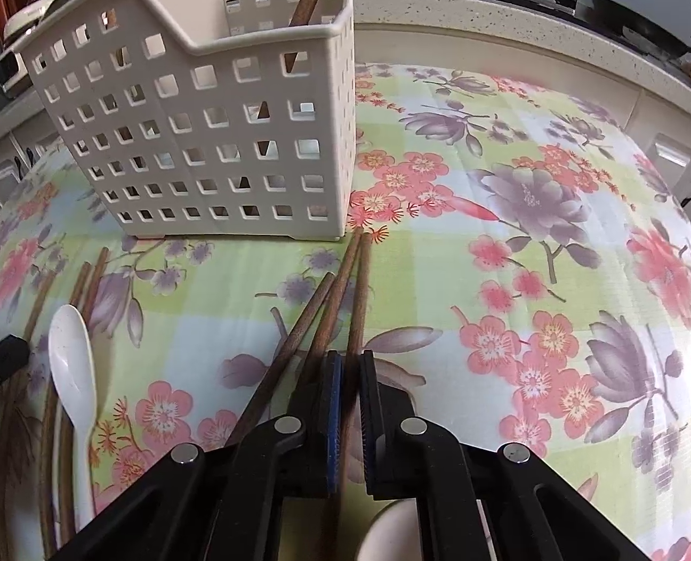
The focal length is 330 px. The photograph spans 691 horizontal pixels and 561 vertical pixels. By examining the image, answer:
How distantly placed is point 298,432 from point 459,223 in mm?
143

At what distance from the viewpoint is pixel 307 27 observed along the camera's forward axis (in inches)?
3.05

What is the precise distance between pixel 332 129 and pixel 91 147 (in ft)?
0.400

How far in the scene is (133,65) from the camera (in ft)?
0.278

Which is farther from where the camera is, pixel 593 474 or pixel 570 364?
pixel 570 364

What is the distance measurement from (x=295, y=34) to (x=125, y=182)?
0.389 ft

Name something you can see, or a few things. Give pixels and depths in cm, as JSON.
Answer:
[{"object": "basket", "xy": [198, 126], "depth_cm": 11.1}, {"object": "spoon", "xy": [72, 356], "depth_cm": 12.0}]

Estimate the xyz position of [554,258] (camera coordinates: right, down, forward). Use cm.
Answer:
(11.8, -1.3, 15.9)

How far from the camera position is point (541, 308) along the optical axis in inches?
5.62

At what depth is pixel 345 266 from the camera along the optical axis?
0.160 meters

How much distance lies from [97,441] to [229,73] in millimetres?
172

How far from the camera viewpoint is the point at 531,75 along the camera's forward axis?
0.971ft

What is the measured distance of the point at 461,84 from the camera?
0.290 metres

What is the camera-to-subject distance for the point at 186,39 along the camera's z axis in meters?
0.078

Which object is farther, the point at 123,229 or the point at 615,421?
the point at 123,229

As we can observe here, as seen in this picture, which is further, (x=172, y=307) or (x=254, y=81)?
(x=172, y=307)

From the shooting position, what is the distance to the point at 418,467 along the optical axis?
0.222ft

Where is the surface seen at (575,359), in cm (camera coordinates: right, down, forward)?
(11.0, 3.8, 12.6)
